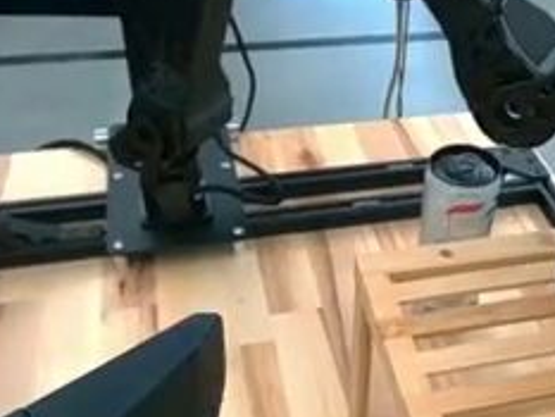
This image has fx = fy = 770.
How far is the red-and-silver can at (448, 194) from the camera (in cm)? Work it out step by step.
True span: about 5.5 cm
Edges: (422, 193), (496, 198)
Span in pixels = sqrt((496 - 422)^2 + (198 - 193)^2) = 74 px
Distance from the camera = focal length * true span / span in pixels = 770 * 5.5 / 74 = 57.2 cm
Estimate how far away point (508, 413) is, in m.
0.396
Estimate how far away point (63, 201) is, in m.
0.727
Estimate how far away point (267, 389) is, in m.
0.594
